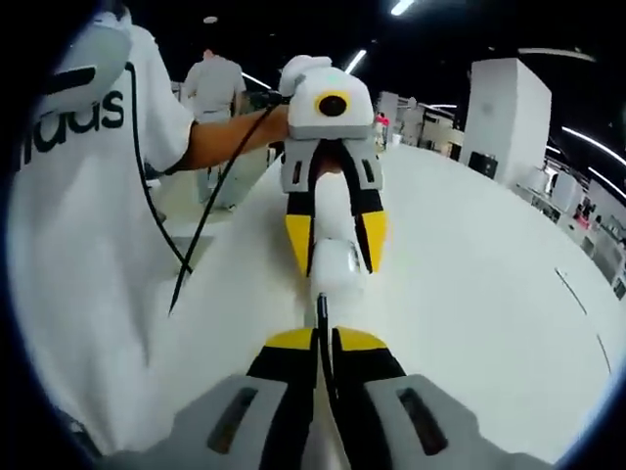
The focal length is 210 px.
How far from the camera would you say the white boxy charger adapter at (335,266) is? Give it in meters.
0.153 meters
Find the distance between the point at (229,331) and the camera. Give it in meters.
0.125 meters
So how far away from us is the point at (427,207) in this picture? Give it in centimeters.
36.0 centimeters
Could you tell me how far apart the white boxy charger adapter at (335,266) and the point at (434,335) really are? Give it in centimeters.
9.8 centimeters
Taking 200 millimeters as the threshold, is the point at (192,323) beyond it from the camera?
No
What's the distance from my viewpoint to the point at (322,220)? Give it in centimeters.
27.2 centimeters
